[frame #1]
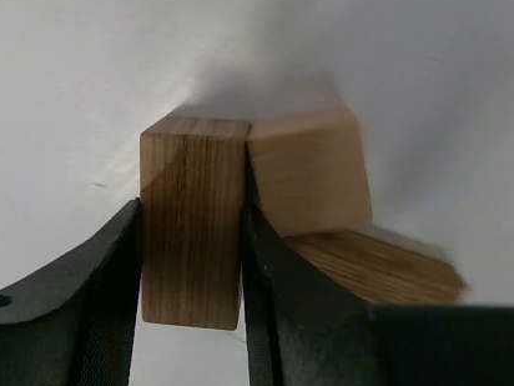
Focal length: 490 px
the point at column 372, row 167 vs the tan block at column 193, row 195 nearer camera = the tan block at column 193, row 195
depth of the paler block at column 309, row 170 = 0.14 metres
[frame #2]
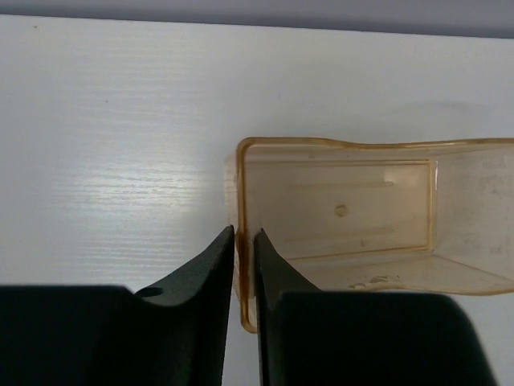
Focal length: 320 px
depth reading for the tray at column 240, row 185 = 0.20 metres
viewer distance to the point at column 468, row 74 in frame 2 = 0.22 metres
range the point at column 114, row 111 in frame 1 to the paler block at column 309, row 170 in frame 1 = 0.07 metres
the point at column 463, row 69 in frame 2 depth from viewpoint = 0.22 metres
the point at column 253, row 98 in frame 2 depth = 0.20 metres
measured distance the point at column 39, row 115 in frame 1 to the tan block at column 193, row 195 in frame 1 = 0.07 metres
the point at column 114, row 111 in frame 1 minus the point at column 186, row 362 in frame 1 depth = -0.03 metres
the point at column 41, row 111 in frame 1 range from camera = 0.16 metres
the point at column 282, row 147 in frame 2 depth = 0.20 metres
